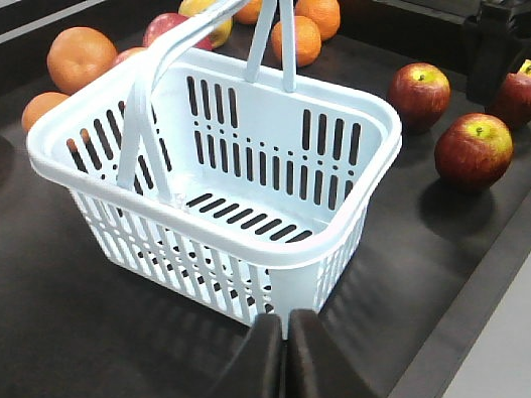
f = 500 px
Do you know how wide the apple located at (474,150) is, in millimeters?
Approx. 73 millimeters

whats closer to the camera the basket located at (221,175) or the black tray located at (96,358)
The black tray

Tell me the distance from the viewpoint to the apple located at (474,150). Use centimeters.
Approx. 50.2 centimeters

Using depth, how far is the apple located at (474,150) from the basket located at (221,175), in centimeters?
Approx. 26.7 centimeters

